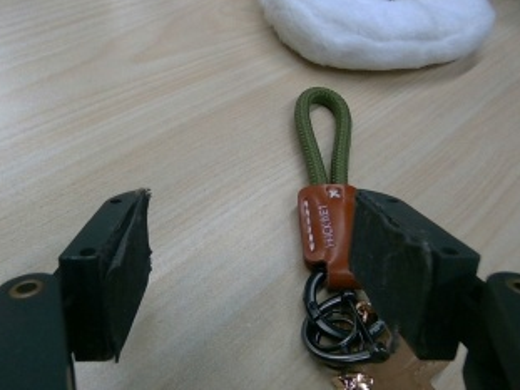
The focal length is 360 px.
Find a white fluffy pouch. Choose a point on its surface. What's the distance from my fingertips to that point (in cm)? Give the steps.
Where the fingertips would meet: pixel (251, 213), depth ≈ 11.4 cm
White fluffy pouch: pixel (377, 29), depth ≈ 18.8 cm
Forward = object depth - fingertip depth = 18.8 - 11.4 = 7.4 cm
Right of the fingertips ≈ 7.2 cm
Down from the fingertips ≈ -9.1 cm
Distance = sqrt(forward^2 + right^2 + down^2) = sqrt(7.4^2 + 7.2^2 + (-9.1)^2) = 13.8 cm
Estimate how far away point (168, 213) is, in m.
0.138
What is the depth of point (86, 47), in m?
0.192
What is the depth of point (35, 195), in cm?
13.6
